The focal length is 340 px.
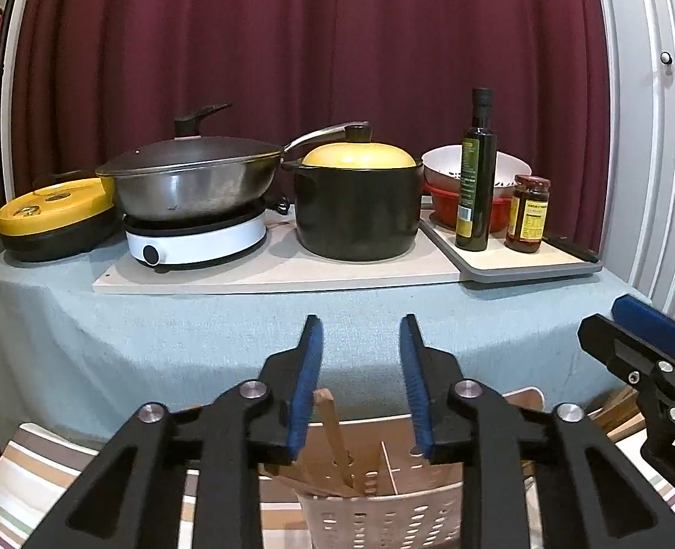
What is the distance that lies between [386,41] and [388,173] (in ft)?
1.577

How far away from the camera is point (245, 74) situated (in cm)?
71.4

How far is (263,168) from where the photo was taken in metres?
0.487

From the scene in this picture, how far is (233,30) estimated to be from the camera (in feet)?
2.164

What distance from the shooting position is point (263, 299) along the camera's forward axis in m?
0.450

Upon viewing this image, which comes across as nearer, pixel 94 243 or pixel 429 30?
pixel 94 243

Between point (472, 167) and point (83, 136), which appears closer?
point (472, 167)

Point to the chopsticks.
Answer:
(335,442)

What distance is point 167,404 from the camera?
39.7 cm

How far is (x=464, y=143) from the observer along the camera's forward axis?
47.7 cm

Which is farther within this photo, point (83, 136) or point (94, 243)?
point (83, 136)

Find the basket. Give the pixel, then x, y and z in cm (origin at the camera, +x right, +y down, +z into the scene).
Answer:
[384,525], at (2.7, 17.0, 18.2)

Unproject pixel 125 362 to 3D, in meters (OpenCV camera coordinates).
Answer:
(-0.282, 0.122, 0.378)

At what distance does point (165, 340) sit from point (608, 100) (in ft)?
3.699

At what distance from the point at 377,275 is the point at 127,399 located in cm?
41.5

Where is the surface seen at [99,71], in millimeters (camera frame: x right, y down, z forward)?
(-679, -531, 639)

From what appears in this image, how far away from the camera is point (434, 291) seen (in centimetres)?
47.0

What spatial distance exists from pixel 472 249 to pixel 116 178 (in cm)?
55.7

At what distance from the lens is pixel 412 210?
533 mm
